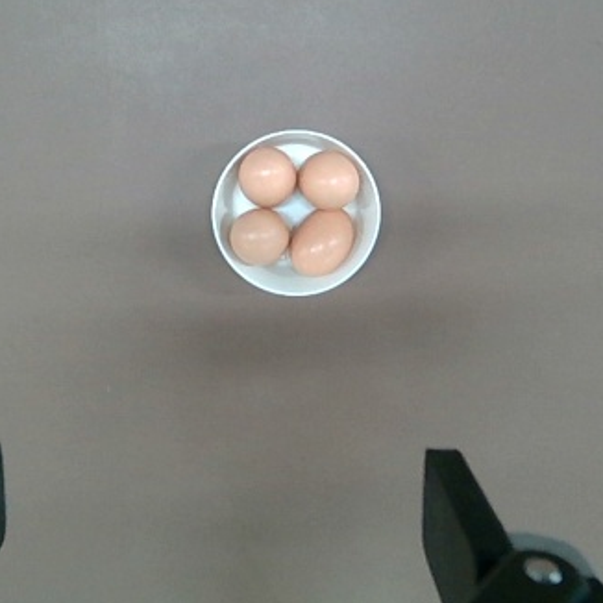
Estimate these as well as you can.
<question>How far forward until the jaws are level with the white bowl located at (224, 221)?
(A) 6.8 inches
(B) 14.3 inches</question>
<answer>B</answer>
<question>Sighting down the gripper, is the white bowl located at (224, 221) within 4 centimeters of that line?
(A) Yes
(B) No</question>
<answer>A</answer>
